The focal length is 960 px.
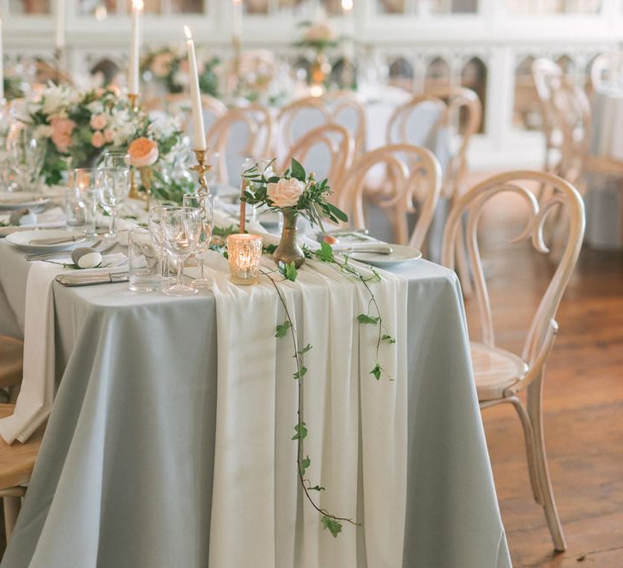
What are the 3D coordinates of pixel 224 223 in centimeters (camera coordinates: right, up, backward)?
(-21, 14, -231)

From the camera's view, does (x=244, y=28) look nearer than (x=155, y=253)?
No

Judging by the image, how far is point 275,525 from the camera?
5.78 ft

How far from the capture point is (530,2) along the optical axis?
8.10 m

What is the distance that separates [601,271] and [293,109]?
5.95ft

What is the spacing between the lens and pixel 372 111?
16.6ft

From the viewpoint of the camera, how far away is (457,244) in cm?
371

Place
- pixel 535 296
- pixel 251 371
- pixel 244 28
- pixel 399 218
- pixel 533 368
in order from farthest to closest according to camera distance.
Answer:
pixel 244 28 → pixel 535 296 → pixel 399 218 → pixel 533 368 → pixel 251 371

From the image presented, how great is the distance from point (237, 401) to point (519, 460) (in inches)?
52.8

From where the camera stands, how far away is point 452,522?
190cm

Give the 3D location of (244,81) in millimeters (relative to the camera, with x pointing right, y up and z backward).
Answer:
(-362, 1106, -5256)

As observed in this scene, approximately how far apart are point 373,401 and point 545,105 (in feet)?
14.3

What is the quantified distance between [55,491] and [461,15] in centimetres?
702

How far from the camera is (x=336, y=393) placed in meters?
1.75

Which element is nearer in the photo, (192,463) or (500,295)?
(192,463)

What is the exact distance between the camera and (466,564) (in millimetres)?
1876

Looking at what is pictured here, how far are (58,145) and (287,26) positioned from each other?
5.14m

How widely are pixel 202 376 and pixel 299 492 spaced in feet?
0.94

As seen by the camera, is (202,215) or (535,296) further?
(535,296)

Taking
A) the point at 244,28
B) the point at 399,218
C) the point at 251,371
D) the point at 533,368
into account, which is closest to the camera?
the point at 251,371

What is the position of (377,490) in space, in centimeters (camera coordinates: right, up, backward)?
(12, -39, -180)

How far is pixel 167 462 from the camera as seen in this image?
166cm

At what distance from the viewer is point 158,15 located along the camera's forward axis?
23.6ft
